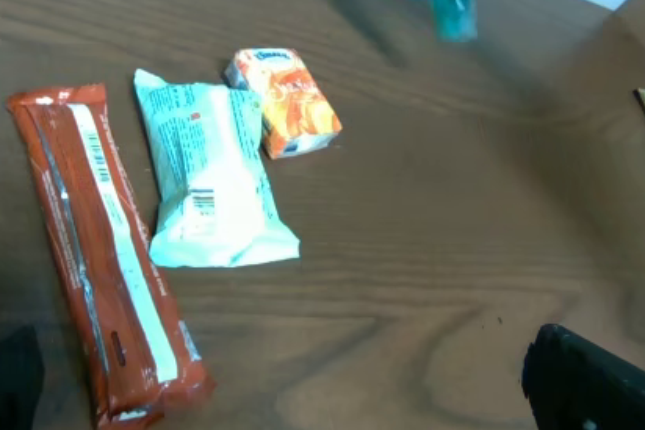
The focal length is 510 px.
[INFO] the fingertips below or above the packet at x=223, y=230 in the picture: below
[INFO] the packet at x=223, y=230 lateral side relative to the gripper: left
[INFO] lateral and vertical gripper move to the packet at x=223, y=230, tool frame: 2.7 cm to the left / 6.2 cm down
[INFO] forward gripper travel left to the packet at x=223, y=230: 14.1 cm
